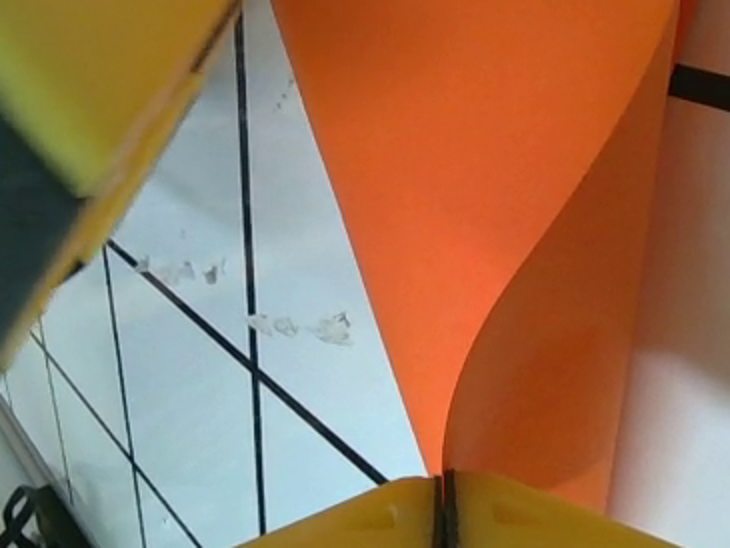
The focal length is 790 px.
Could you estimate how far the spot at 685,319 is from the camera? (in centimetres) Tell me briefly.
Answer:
The spot at 685,319 appears at a camera distance of 10.1 cm.
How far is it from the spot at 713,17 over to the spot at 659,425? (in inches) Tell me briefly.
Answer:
Straight-line distance, the spot at 713,17 to the spot at 659,425: 2.2 in.
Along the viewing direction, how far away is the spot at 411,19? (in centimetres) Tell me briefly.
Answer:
Seen from the camera, the spot at 411,19 lies at a depth of 12.1 cm.
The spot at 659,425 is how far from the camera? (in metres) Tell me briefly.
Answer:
Relative to the camera, the spot at 659,425 sits at a depth of 0.110 m.
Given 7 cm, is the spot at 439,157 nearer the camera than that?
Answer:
No
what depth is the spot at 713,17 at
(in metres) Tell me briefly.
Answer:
The depth of the spot at 713,17 is 0.085 m.
